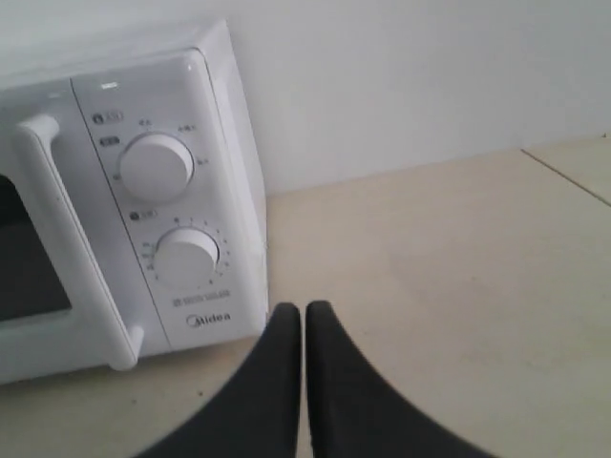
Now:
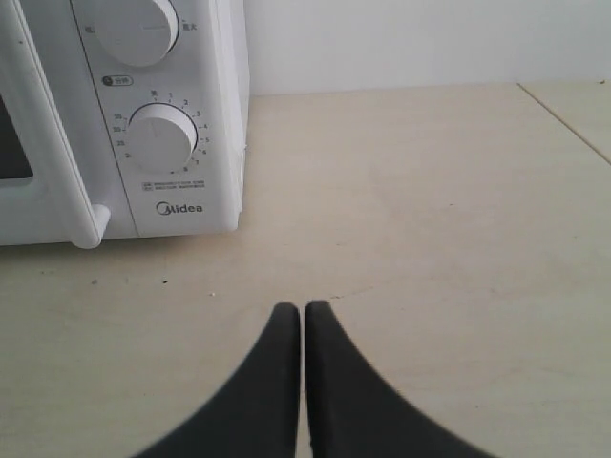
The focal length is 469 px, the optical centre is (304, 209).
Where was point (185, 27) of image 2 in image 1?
[199, 162]
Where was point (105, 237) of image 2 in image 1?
[141, 355]
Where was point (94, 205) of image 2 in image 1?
[128, 327]
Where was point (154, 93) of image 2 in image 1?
[176, 220]
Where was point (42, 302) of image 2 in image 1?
[86, 429]
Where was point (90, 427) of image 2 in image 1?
out of view
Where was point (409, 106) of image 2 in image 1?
[417, 185]
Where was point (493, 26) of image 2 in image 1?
[483, 102]
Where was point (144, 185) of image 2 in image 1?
[174, 302]
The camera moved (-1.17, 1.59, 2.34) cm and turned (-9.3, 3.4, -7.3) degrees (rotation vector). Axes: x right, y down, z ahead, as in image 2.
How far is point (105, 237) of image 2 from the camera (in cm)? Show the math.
Same point in image 1: (141, 355)
Lens distortion: small
Without the rotation = (141, 355) rotated by (9.3, -3.4, 7.3) degrees = (103, 254)
Parallax in y = 254 - 237 = 17 px
Pixels from centre = 254 - 209 = 45 px
Depth = (focal length · move down - pixels from centre · move ahead) / parallax = (469 · 1.59 - 45 · 2.34) / 17 = (745.71 - 105.3) / 17 = 640.41 / 17 = 37.7 cm
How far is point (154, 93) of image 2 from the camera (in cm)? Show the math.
Same point in image 1: (176, 220)
Lens distortion: small
Without the rotation = (176, 220) rotated by (9.3, -3.4, 7.3) degrees = (148, 124)
Parallax in y = 124 - 93 = 31 px
Pixels from centre = 124 - 209 = -85 px
Depth = (focal length · move down - pixels from centre · move ahead) / parallax = (469 · 1.59 - (-85) · 2.34) / 31 = (745.71 - (-198.9)) / 31 = 944.61 / 31 = 30.5 cm
